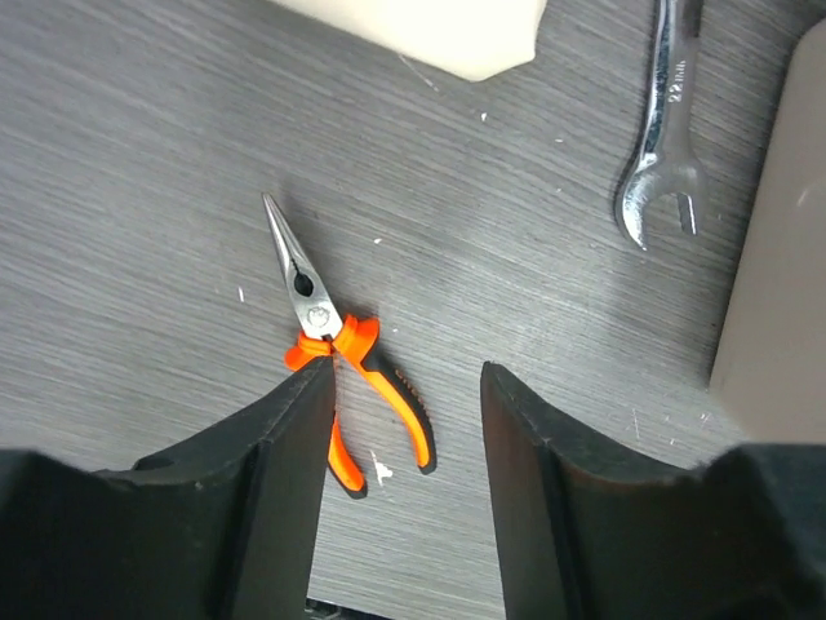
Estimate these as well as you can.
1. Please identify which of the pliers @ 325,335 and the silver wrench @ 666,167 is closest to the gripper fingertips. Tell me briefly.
The nearer one: the pliers.
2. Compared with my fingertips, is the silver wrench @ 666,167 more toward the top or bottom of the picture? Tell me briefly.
The silver wrench @ 666,167 is closer to the top edge than the fingertips.
